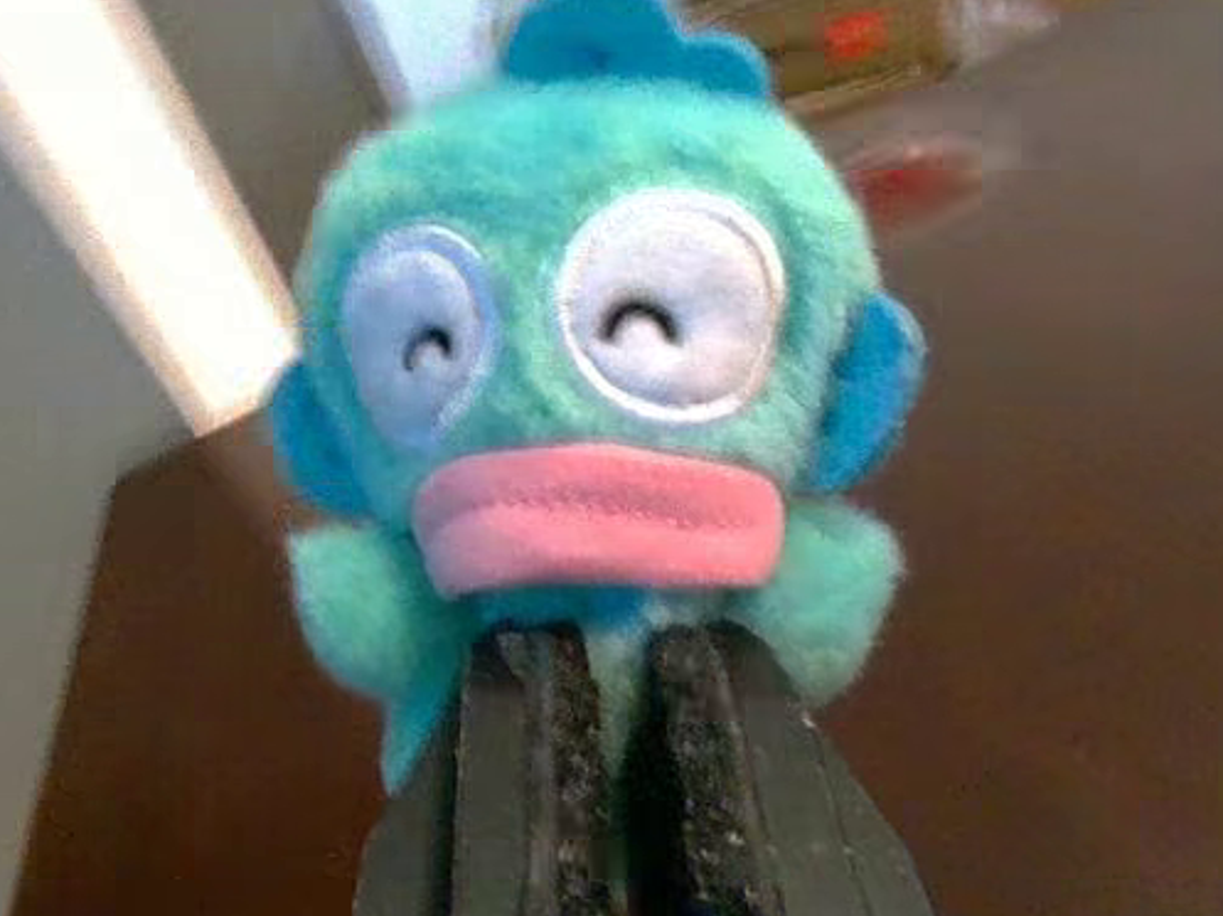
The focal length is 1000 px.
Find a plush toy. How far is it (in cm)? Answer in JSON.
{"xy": [611, 353], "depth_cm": 9.1}
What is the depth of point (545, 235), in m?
0.092
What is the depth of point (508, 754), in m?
0.075
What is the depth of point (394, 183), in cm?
10.0
